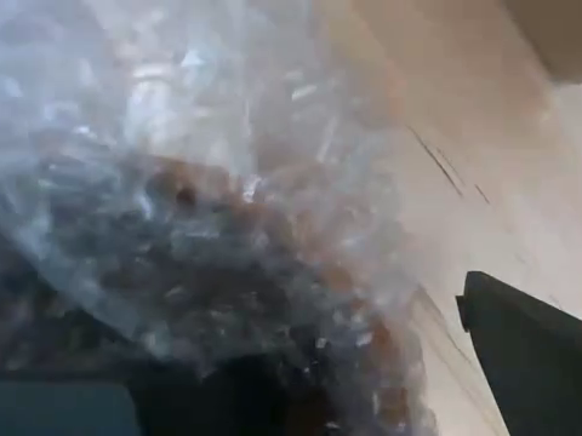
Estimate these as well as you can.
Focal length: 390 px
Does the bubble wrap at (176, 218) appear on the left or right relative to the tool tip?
Going by the photo, left.
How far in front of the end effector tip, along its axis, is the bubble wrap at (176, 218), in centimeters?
Roughly 1.7 cm.
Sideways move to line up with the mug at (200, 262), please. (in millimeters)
About 56 mm left.
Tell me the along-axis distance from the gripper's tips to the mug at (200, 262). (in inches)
About 0.6 in along the axis.
